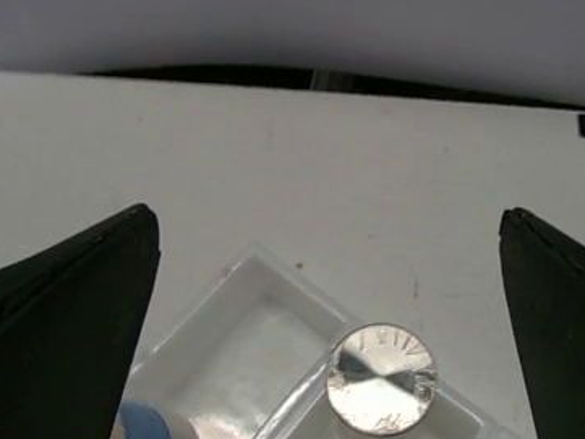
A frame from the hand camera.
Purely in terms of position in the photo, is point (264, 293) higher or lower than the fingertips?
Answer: Lower
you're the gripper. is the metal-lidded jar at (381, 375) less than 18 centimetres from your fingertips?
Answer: No
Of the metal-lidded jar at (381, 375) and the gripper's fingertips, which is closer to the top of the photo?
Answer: The gripper's fingertips
